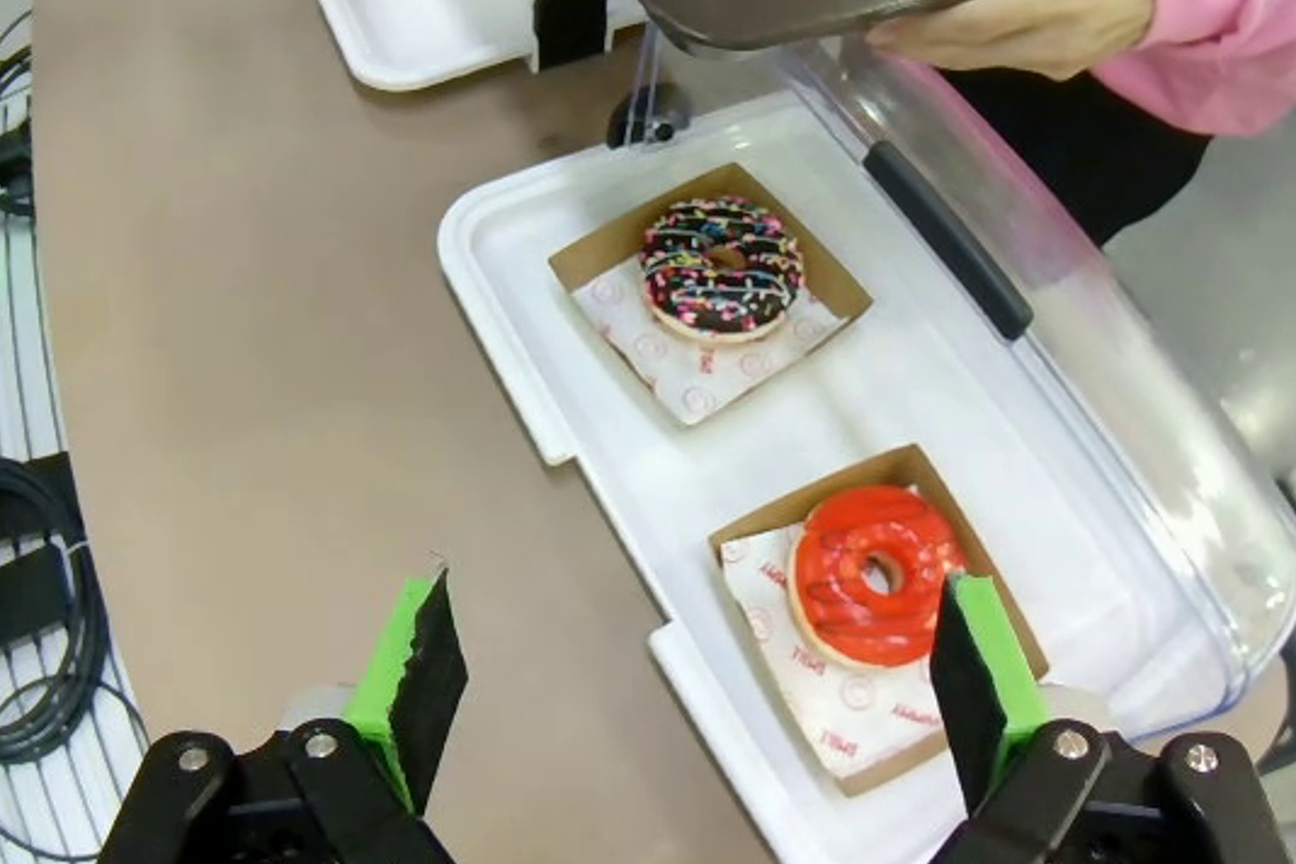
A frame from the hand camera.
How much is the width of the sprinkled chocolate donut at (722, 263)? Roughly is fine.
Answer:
The span of the sprinkled chocolate donut at (722, 263) from edge to edge is 91 mm.
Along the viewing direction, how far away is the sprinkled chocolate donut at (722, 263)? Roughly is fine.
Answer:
The photo places the sprinkled chocolate donut at (722, 263) at a depth of 493 mm.
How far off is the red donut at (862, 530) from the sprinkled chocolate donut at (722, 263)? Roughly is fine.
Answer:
The segment joining the sprinkled chocolate donut at (722, 263) and the red donut at (862, 530) has a length of 169 mm.
